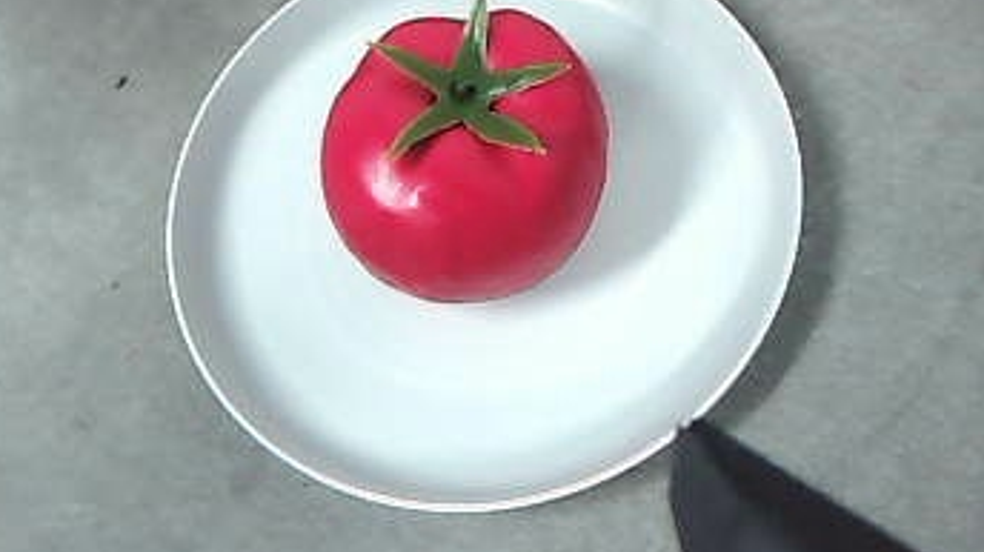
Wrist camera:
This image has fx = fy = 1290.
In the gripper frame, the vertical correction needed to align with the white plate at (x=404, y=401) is 127 mm down.
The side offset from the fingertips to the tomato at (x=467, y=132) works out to 42 mm right.
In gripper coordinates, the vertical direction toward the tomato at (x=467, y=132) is down.
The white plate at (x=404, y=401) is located 250 mm from the end effector's fingertips.
